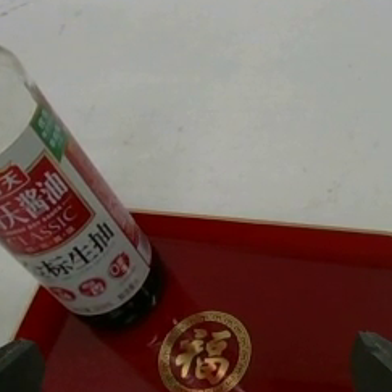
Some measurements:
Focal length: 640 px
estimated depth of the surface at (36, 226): 301 mm
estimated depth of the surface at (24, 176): 283 mm
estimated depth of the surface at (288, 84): 470 mm
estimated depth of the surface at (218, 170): 441 mm
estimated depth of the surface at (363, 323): 331 mm
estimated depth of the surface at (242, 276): 376 mm
